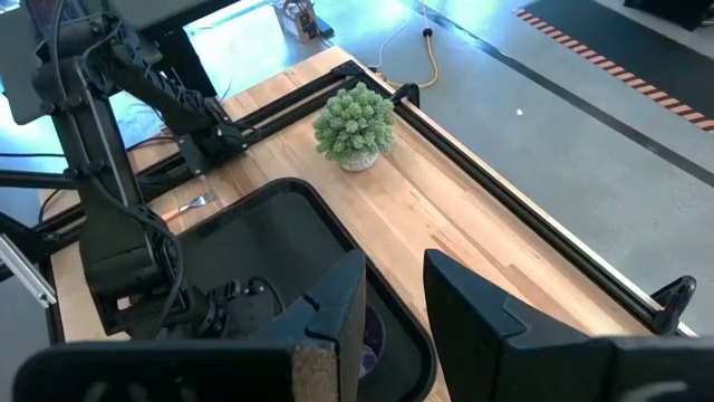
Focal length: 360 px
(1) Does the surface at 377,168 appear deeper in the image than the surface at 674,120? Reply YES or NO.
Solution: NO
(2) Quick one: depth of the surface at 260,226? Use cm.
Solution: 66.5
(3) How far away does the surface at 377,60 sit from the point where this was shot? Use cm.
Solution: 229.8
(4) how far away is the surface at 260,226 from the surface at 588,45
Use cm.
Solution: 233.3
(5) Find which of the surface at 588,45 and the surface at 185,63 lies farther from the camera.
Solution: surface at 588,45
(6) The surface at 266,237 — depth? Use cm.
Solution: 65.0
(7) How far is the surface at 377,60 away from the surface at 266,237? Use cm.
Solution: 192.4
